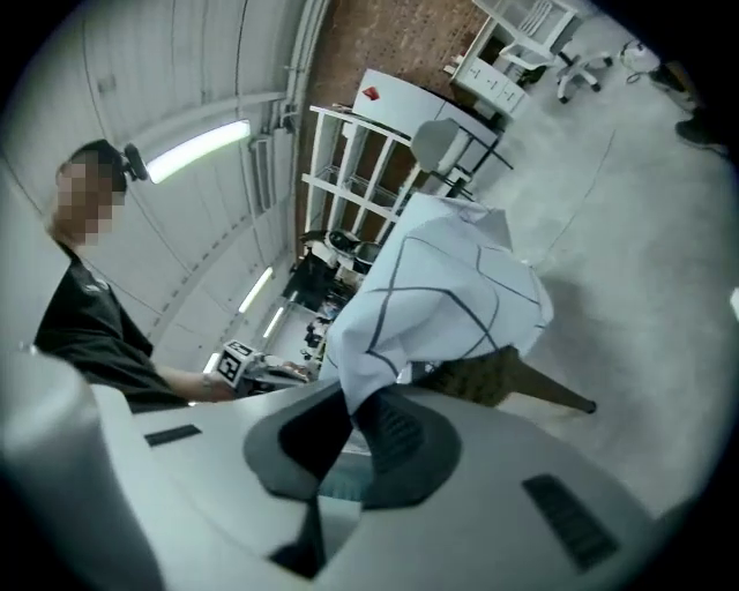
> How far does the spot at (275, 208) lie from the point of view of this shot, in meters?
3.206
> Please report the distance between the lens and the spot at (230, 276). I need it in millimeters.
2858
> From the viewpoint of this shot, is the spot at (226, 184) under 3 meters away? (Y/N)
Y
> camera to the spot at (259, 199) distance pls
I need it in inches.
99.2
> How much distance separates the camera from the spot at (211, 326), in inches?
108.7
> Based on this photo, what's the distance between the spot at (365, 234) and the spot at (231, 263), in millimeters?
2656
